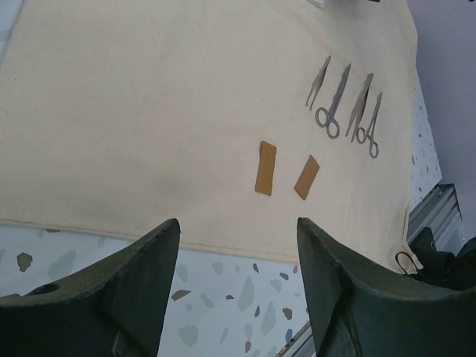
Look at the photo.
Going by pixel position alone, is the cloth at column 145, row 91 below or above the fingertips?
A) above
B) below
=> A
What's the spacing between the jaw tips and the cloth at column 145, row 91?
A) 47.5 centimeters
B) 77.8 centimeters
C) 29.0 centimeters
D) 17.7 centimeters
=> D
